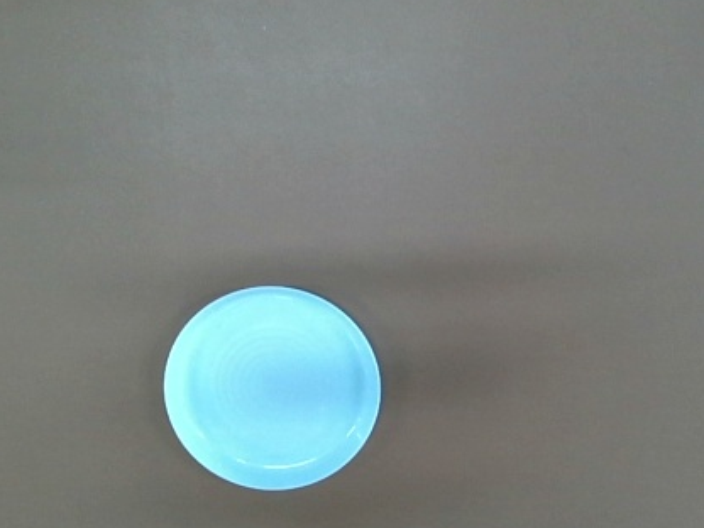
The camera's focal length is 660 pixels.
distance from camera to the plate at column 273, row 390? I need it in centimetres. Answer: Approximately 57.5 cm
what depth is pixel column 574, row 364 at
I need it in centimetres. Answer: Approximately 58.4 cm
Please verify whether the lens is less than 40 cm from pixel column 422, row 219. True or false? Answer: False
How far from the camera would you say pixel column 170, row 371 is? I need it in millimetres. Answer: Approximately 560 mm
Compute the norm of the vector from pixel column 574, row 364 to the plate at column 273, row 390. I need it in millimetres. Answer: Approximately 271 mm
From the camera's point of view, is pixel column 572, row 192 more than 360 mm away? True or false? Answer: True
